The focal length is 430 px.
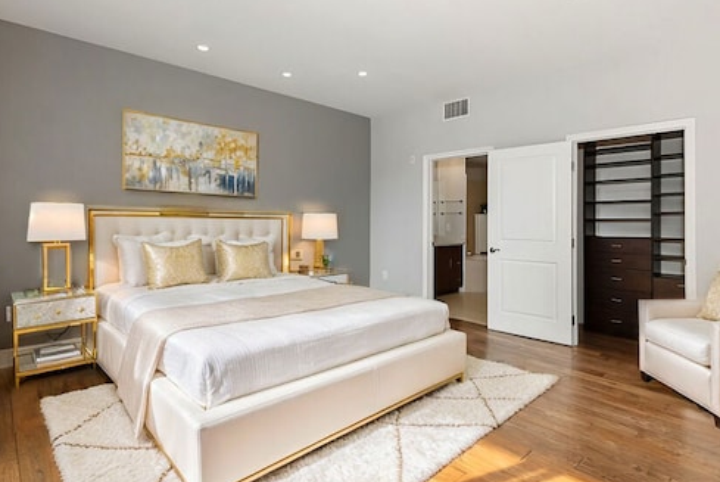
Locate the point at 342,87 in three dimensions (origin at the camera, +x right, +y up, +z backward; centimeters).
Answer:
(-21, 181, -492)

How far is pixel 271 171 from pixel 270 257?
1214 mm

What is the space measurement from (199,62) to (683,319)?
4798 mm

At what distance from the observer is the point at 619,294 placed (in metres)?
4.68

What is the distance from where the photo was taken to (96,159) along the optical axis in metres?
3.87

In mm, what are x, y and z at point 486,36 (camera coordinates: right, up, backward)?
(1071, 1735, -3485)

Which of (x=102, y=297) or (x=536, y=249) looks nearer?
(x=102, y=297)

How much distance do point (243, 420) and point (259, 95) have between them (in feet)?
13.2

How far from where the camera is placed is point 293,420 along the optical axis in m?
2.14

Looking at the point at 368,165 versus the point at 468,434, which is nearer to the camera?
the point at 468,434

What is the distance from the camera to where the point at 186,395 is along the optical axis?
204cm

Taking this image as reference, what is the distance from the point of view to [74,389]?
316 cm

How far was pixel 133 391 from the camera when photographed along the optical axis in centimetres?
247

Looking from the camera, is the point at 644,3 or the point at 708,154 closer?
the point at 644,3

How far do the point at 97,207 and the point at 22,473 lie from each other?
2.36 metres

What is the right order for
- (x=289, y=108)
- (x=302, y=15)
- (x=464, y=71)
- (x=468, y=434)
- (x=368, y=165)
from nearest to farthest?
(x=468, y=434) < (x=302, y=15) < (x=464, y=71) < (x=289, y=108) < (x=368, y=165)

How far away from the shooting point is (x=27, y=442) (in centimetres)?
243

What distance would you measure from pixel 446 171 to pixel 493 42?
12.5 ft

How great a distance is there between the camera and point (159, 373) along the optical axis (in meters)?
2.28

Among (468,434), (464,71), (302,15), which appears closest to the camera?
(468,434)

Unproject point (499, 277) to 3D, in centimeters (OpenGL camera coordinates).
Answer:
(158, -40, -484)

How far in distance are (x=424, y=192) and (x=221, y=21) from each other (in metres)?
3.22

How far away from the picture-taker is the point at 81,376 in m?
3.43
